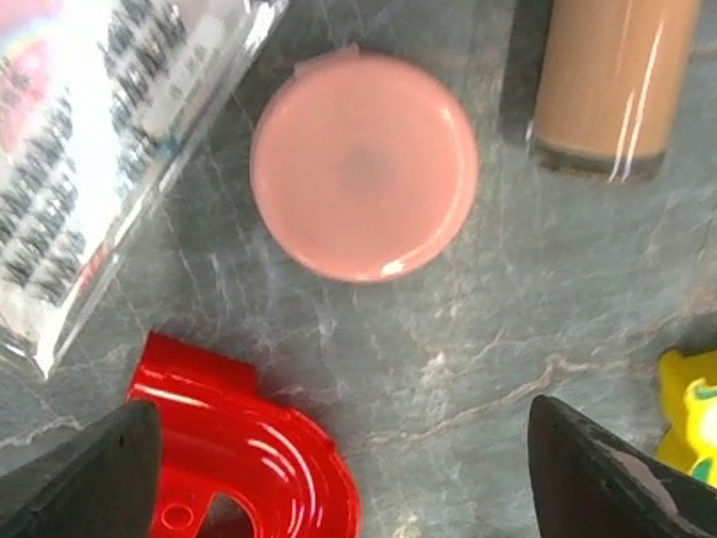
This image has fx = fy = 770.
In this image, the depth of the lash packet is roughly 0.18m.
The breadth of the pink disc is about 0.05m.
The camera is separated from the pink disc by 0.18m.
